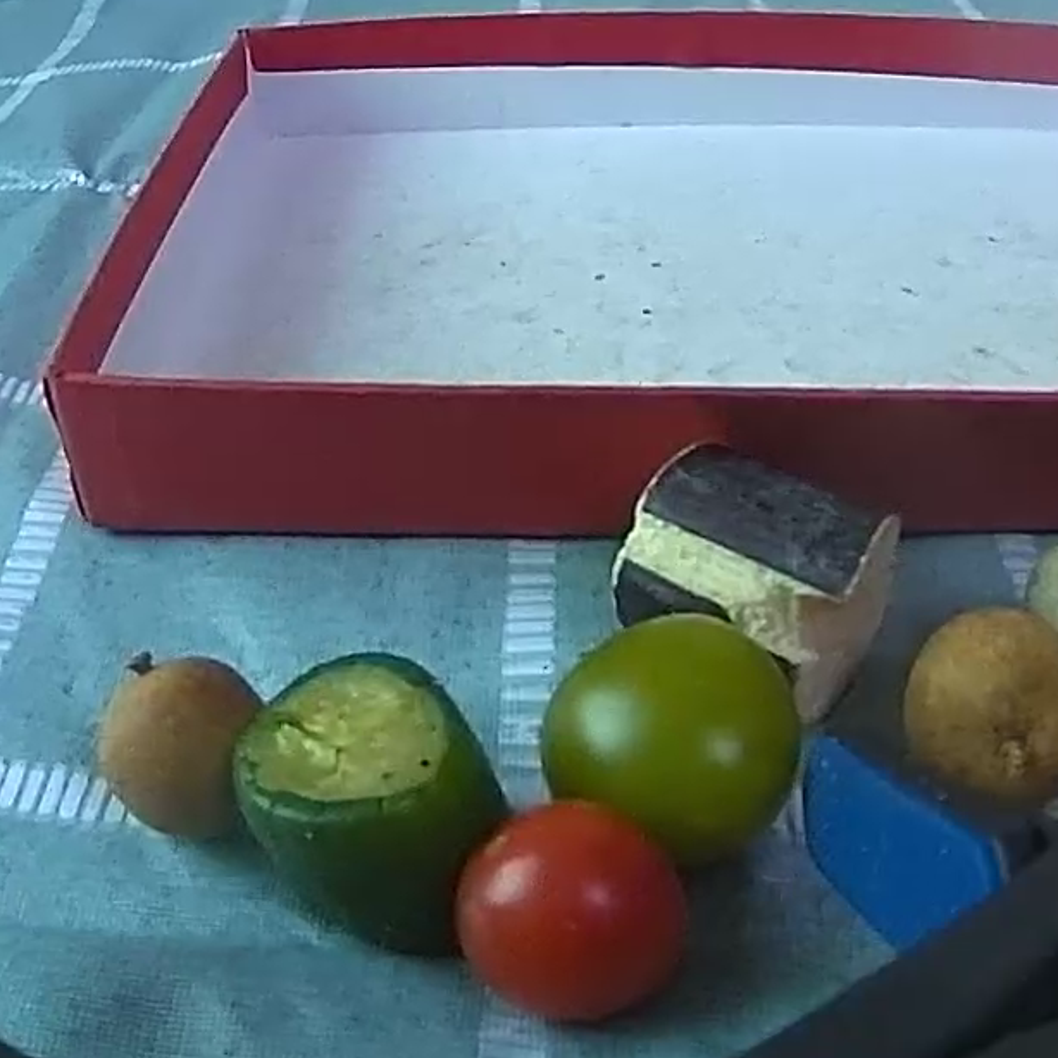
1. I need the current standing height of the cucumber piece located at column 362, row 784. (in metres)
0.027
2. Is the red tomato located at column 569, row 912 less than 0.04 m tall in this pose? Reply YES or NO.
YES
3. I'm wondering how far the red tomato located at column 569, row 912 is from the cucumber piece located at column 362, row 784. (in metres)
0.029
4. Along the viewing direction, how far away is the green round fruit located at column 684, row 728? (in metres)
0.156
